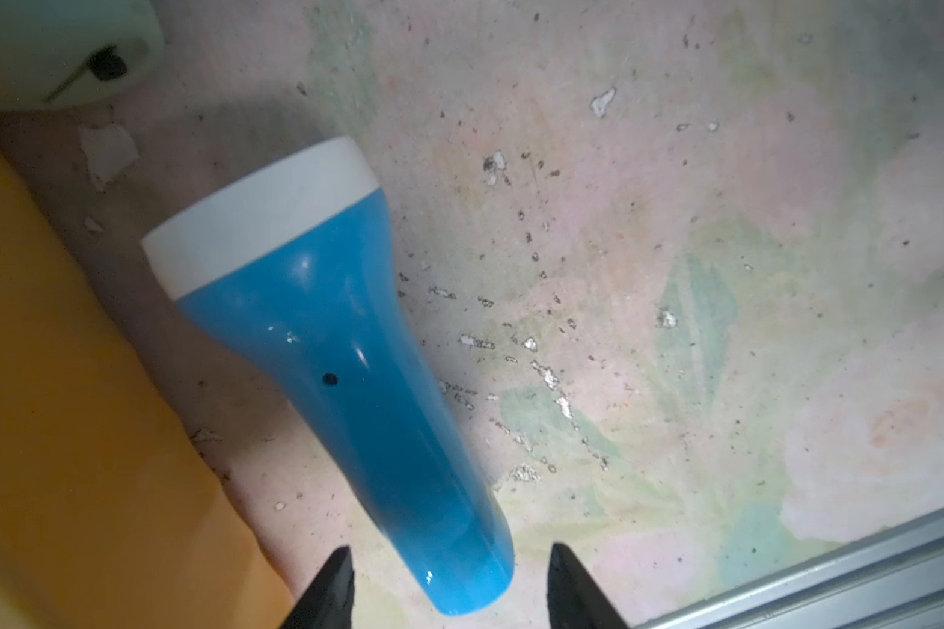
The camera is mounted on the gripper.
> How far does the blue flashlight located at [341, 373] sit from the gripper fingertips?
[1] 1 cm [2] 5 cm [3] 2 cm
2
> From the tips of the fingers, how far is it to the yellow tray located at [10, 343]?
[1] 16 cm [2] 10 cm
2
